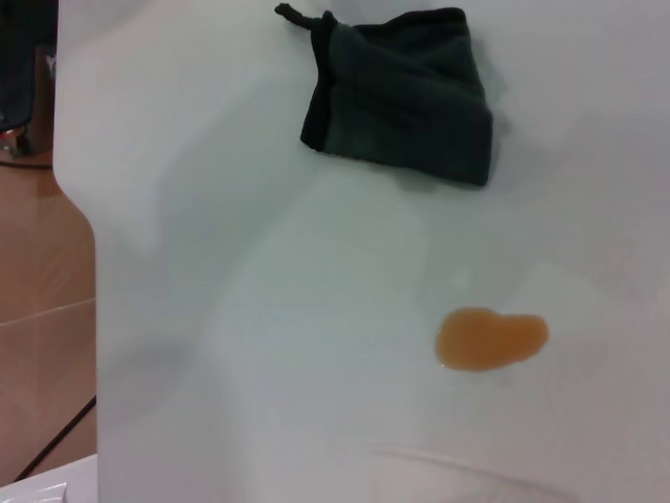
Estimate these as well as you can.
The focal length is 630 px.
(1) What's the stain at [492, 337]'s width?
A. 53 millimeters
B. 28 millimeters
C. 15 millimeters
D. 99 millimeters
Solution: B
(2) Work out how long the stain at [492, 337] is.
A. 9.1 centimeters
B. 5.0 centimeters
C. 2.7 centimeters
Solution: B
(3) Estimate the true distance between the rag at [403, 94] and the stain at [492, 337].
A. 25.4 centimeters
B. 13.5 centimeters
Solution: B
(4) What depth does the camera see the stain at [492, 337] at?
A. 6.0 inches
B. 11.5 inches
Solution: B
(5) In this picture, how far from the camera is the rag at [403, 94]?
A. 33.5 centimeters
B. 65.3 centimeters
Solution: A
